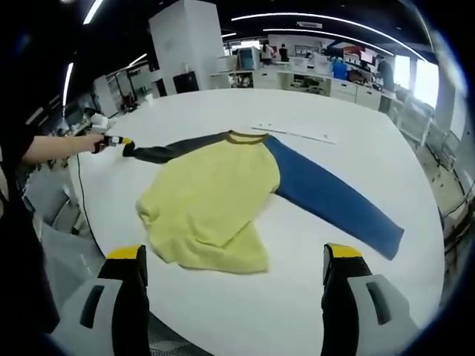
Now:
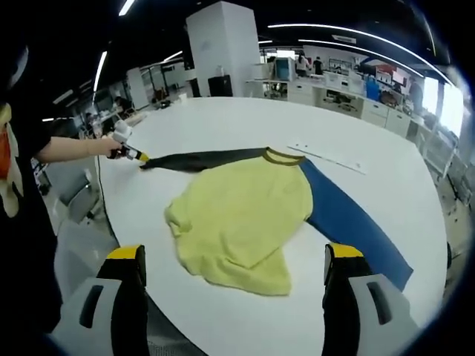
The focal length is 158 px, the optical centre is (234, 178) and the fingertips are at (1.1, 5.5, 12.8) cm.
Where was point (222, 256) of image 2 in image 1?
[191, 237]
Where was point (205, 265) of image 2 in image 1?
[176, 249]
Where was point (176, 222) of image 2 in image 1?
[146, 213]
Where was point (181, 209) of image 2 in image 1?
[149, 198]
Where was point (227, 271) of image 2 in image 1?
[199, 253]
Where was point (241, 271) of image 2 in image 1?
[213, 251]
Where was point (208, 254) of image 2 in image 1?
[177, 237]
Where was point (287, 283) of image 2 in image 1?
[263, 257]
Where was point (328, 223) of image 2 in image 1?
[299, 193]
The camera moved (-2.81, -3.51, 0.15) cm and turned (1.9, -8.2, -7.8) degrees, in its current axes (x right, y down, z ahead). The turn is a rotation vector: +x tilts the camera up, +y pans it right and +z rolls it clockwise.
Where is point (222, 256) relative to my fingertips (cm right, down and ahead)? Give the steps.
Match in image 1: (191, 237)
Lens distortion: too large to triangulate
Depth by eye ≈ 25.2 cm
Right of the camera ≈ -2.2 cm
Down from the camera ≈ 13.6 cm
Offset = (right, down, depth) − fingertips = (-2.2, 13.6, 25.2) − (1.1, 5.5, 12.8) = (-3.3, 8.1, 12.4) cm
If I closed now, would that point be between the fingertips? no
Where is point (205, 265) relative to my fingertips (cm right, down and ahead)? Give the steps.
Match in image 1: (176, 249)
Lens distortion: too large to triangulate
Depth by eye ≈ 24.1 cm
Right of the camera ≈ -5.0 cm
Down from the camera ≈ 15.0 cm
Offset = (right, down, depth) − fingertips = (-5.0, 15.0, 24.1) − (1.1, 5.5, 12.8) = (-6.1, 9.5, 11.3) cm
If I closed now, would that point be between the fingertips? no
